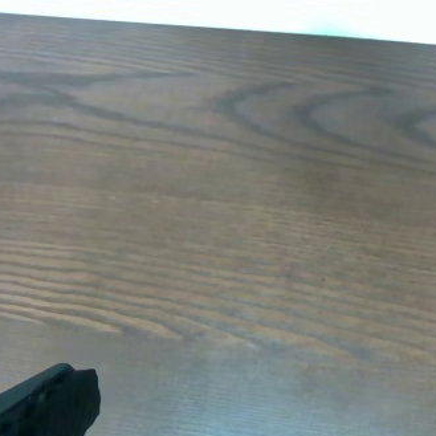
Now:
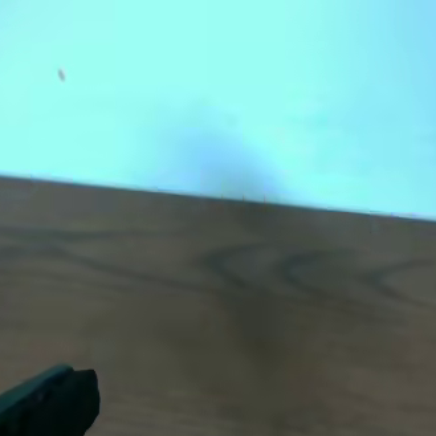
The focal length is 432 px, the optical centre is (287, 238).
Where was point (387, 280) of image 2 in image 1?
[424, 124]
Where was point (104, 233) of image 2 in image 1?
[107, 75]
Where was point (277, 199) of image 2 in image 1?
[299, 25]
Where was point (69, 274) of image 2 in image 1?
[76, 123]
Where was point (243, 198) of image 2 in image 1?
[259, 25]
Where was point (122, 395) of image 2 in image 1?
[138, 245]
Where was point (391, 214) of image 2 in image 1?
out of view
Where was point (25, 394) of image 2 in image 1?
on the gripper
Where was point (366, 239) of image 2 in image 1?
[404, 73]
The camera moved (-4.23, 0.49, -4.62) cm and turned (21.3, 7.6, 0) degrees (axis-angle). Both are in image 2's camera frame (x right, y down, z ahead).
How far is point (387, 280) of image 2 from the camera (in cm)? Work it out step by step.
In image 1: (424, 124)
Lens distortion: small
Without the rotation = (424, 124) rotated by (-21.3, -7.6, 0) degrees = (360, 289)
Parallax in x = 360 - 387 = -27 px
Pixels from centre = 360 - 287 = 73 px
Depth = (focal length · move right - pixels from centre · move ahead) / parallax = (432 · (-4.23) - 73 · (-4.62)) / (-27) = (-1827.36 - (-337.26)) / (-27) = -1490.1 / (-27) = 55.2 cm
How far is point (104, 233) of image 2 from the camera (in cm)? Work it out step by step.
In image 1: (107, 75)
Lens distortion: small
Without the rotation = (107, 75) rotated by (-21.3, -7.6, 0) degrees = (50, 238)
Parallax in x = 50 - 104 = -54 px
Pixels from centre = 50 - 287 = -237 px
Depth = (focal length · move right - pixels from centre · move ahead) / parallax = (432 · (-4.23) - (-237) · (-4.62)) / (-54) = (-1827.36 - 1094.94) / (-54) = -2922.3 / (-54) = 54.1 cm
